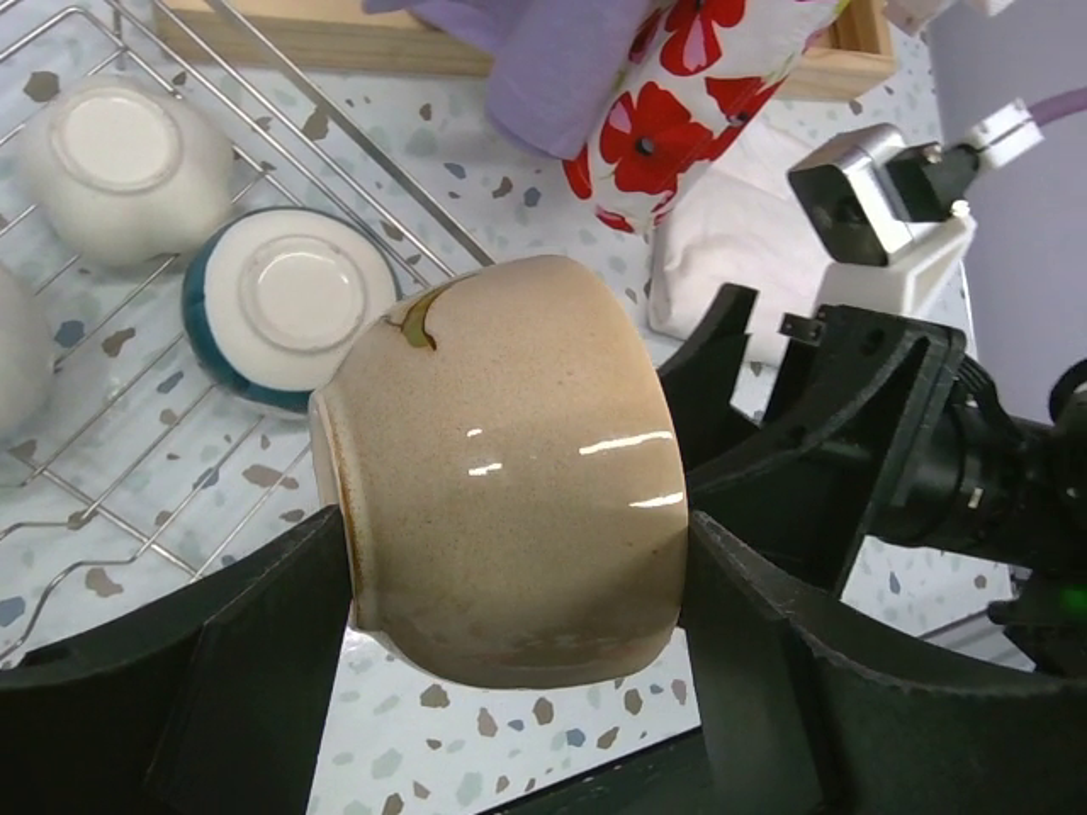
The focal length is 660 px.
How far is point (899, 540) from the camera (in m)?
0.24
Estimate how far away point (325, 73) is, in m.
0.42
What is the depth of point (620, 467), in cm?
13.3
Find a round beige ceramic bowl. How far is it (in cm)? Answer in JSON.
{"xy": [510, 459], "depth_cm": 13.0}
